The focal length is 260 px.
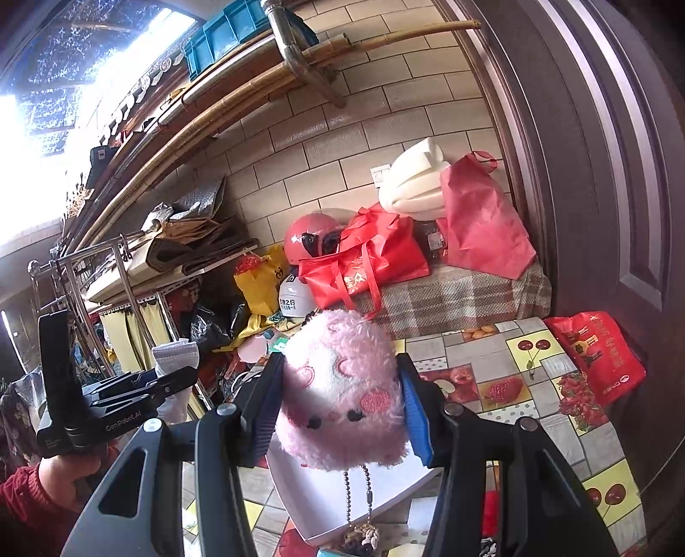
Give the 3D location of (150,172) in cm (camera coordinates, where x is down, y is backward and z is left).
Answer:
(-50.3, -83.6, 81.0)

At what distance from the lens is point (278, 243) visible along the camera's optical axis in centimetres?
121.4

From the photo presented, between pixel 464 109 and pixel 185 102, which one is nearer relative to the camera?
pixel 185 102

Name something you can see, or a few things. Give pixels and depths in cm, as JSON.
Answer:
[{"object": "white tray", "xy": [308, 501], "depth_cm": 32.8}, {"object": "pink plush keychain toy", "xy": [343, 386], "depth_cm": 9.5}, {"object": "tiled wall", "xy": [343, 142], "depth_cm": 97.5}]

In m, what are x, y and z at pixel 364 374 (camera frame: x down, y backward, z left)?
(0.032, -0.098, -0.009)

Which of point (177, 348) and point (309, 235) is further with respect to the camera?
point (309, 235)

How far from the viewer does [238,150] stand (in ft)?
3.617

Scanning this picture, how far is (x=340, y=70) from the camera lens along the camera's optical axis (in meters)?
0.845

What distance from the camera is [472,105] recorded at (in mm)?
764

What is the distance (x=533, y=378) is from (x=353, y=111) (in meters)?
1.098

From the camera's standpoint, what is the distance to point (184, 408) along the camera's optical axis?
202 mm

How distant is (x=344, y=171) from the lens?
1.022 m

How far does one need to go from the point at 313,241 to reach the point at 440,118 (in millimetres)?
714

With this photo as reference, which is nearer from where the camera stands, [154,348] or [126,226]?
[154,348]

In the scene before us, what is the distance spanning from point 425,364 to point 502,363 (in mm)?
190

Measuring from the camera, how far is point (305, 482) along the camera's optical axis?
370 mm

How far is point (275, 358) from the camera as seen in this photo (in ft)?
0.366

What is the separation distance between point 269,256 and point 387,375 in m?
1.073
